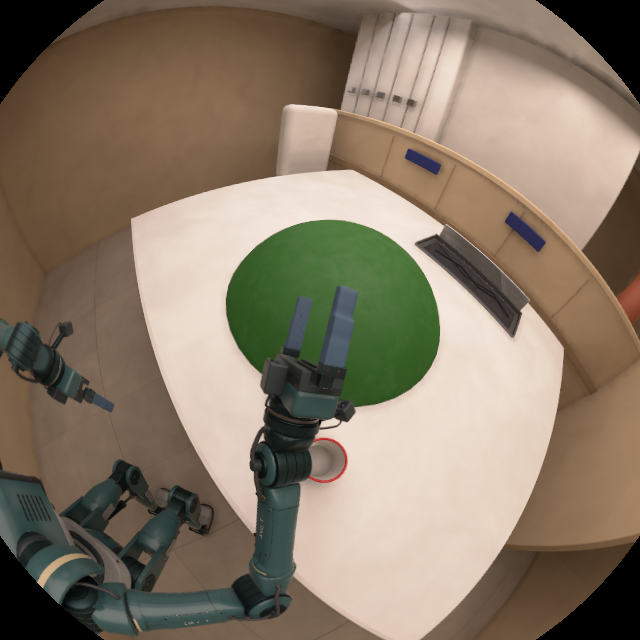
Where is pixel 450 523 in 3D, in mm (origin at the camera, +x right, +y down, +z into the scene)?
(390, 608, 425)

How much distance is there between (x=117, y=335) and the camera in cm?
133.1

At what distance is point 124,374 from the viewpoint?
118.8 centimetres

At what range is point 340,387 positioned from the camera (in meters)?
0.21

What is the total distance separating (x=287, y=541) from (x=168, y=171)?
3308mm

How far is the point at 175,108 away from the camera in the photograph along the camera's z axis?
1440 mm

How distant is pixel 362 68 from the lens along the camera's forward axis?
1.32 m

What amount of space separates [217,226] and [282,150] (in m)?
1.20

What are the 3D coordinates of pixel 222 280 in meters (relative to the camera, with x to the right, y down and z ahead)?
(-0.369, -0.150, 0.820)

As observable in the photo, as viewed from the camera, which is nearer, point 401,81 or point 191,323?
point 191,323

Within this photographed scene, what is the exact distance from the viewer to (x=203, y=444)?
0.49 metres

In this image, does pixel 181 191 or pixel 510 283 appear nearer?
pixel 510 283

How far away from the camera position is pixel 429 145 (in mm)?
1281

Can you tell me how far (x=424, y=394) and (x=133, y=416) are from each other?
5.300 ft

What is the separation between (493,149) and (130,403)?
320.0cm

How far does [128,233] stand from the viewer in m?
2.03

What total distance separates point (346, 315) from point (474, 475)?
766 mm

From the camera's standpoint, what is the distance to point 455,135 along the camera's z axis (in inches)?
50.19

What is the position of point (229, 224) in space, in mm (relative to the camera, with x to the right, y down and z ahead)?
(-455, -480, 1042)

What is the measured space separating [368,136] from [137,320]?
99.87 inches

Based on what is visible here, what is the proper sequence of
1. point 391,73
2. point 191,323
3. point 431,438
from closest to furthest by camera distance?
point 431,438
point 191,323
point 391,73

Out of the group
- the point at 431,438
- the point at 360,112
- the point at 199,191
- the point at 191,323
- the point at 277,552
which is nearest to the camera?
the point at 277,552

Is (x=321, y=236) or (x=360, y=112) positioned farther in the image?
(x=360, y=112)
